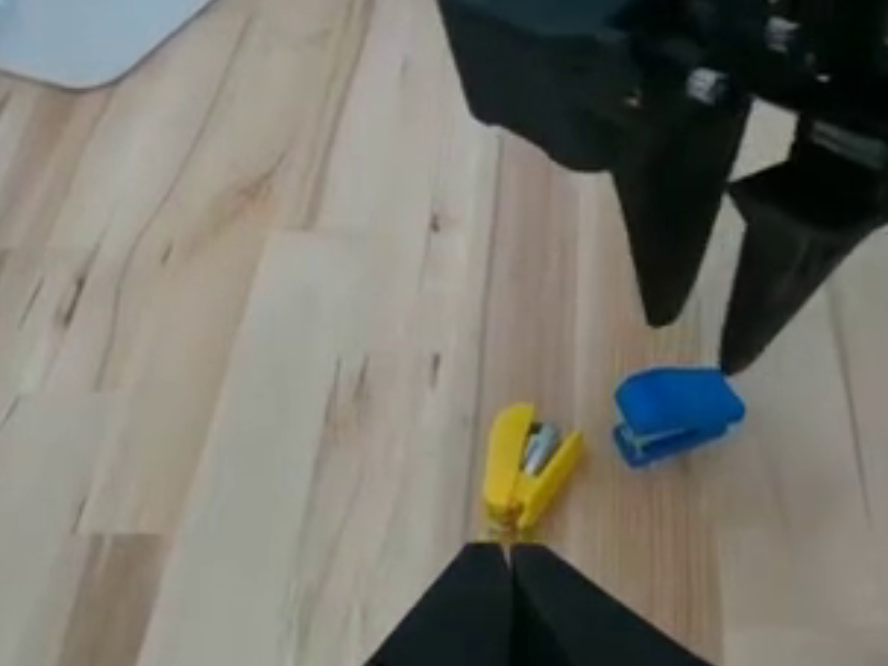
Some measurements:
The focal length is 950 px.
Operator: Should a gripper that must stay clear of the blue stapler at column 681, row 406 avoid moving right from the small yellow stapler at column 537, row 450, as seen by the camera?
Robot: yes
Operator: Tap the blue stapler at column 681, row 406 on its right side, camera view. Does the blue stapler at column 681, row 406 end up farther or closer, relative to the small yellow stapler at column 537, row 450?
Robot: closer
